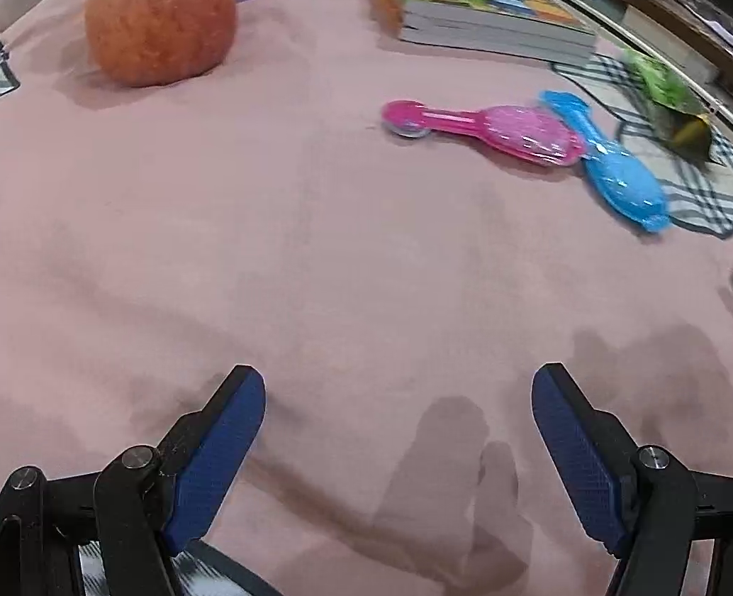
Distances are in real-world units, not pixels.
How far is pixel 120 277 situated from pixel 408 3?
0.236m

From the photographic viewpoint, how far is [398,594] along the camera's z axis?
0.100 metres

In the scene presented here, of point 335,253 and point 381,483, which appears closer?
point 381,483

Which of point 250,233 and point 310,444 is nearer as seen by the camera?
point 310,444

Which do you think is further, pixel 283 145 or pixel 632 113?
pixel 632 113

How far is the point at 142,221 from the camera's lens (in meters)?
0.156

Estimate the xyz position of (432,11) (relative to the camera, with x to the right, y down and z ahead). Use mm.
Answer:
(41, -186, 240)

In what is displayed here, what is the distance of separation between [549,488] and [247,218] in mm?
142

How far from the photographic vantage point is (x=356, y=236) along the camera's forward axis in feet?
0.536

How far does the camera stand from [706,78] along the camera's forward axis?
0.782m

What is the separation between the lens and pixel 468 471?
12.1cm

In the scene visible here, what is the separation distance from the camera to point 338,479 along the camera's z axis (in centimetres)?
11.7

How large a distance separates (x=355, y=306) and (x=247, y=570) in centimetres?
9.1

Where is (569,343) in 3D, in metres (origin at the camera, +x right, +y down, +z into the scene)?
(0.074, 0.018, 0.148)

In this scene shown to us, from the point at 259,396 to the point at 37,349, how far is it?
8.9 cm

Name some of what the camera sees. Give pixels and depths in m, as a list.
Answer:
- pink toy brush (487, 131): 0.195 m
- orange fruit (161, 14): 0.175 m

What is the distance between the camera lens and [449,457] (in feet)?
0.404

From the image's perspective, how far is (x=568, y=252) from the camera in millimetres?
172
